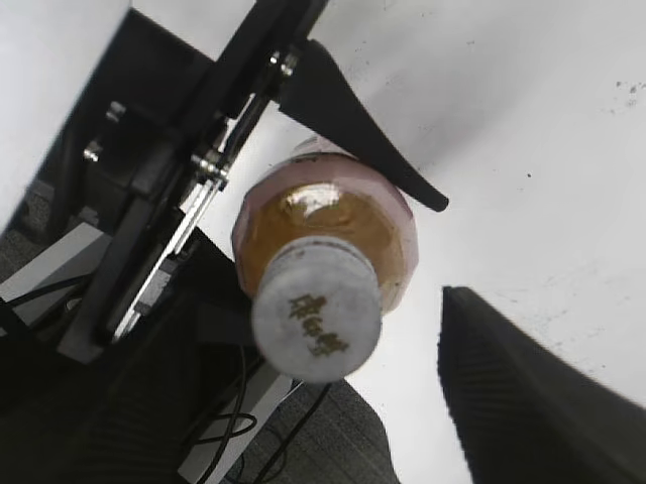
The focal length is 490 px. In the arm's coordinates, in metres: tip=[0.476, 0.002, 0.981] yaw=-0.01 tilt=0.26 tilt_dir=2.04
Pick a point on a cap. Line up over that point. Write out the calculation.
Cap: at (316, 308)
Going straight down, the gripper lands at: (320, 326)
Gap right in the image ≈ 0.000 m
Gap up in the image ≈ 0.008 m
Image right, in the arm's axes = (cos(yaw), sin(yaw)) = (cos(-0.01), sin(-0.01)) = (1.000, -0.010)
Image up, in the arm's axes = (-sin(yaw), cos(yaw)) = (0.010, 1.000)
Move = gap right · image right + gap up · image up = 0.000 · (1.000, -0.010) + 0.008 · (0.010, 1.000) = (0.000, 0.008) m
Target = tip + move = (0.476, 0.002) + (0.000, 0.008) = (0.476, 0.010) m
Length of the move = √(0.000² + 0.008²) = 0.008 m
Already lined up (within 0.02 m)? 0.008 < 0.02, so yes
